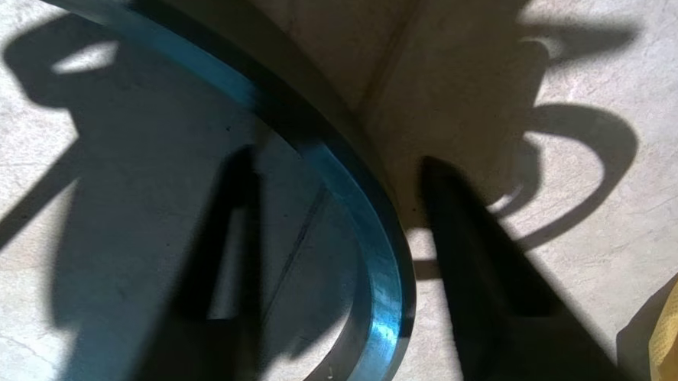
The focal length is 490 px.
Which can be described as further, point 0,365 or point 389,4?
point 0,365

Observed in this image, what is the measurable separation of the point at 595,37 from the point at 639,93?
0.026 metres

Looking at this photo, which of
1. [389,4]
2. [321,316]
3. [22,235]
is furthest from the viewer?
[321,316]

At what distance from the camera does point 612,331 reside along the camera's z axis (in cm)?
21.1

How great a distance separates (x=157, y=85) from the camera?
4.28 inches

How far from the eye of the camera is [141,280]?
152 mm

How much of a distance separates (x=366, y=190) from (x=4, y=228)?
0.105 m

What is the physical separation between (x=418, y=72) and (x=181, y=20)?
61mm

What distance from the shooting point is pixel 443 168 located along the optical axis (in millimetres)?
125

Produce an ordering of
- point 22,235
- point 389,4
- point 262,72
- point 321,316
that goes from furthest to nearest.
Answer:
1. point 321,316
2. point 22,235
3. point 389,4
4. point 262,72

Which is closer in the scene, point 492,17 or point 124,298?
point 492,17

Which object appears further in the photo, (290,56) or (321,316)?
(321,316)

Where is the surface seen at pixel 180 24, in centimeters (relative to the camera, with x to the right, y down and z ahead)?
(-2.6, -2.7, 7.9)

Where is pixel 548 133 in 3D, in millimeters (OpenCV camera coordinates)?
(57, -16, 139)

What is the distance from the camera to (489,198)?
15.2cm

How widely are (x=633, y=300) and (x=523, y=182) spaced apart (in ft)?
0.296

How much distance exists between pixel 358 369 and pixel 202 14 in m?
0.122

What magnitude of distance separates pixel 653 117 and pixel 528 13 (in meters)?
0.057

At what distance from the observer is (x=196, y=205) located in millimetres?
134

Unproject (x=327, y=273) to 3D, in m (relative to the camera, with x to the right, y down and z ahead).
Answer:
(-0.004, 0.026, 0.157)

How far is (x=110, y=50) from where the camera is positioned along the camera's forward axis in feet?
0.334

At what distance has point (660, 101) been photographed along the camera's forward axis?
13.8 cm

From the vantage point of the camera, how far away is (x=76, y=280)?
0.497ft
